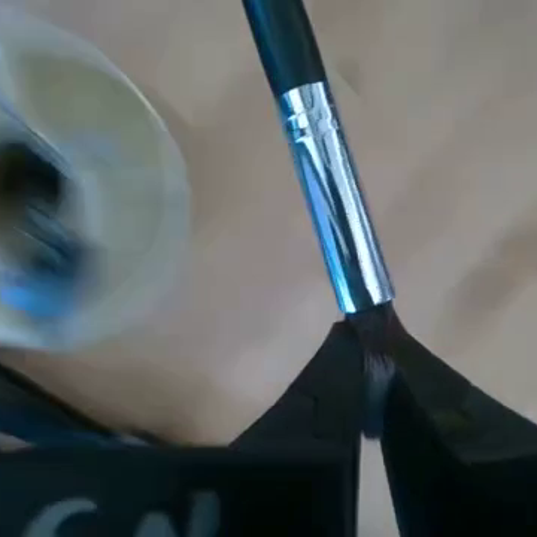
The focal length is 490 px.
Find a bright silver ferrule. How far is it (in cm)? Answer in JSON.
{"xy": [330, 178], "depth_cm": 9.5}
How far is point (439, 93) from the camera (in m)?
0.372
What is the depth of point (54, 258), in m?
0.322
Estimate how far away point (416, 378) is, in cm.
7.7
